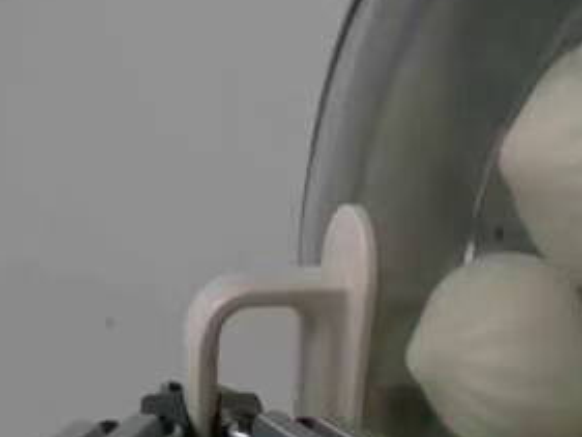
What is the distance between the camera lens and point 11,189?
0.451 m

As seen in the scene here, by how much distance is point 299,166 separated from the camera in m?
0.495

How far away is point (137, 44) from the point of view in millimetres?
459

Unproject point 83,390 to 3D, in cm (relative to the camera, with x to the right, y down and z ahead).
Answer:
(-15.2, 12.6, 48.0)

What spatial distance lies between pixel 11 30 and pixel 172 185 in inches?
6.00

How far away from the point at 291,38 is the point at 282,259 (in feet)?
0.506

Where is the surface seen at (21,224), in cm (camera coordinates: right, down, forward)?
(-18.9, 0.4, 45.6)

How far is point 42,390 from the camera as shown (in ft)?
1.552

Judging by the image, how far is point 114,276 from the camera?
0.475 metres

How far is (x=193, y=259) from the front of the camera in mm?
486

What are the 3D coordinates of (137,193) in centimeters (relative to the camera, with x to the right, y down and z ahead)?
(-10.8, -1.8, 47.1)

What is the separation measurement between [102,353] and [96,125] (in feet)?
0.538

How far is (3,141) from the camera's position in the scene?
0.446 metres

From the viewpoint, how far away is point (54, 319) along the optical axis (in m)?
0.469

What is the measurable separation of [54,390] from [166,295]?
10.9 cm

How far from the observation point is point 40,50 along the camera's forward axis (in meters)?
0.445
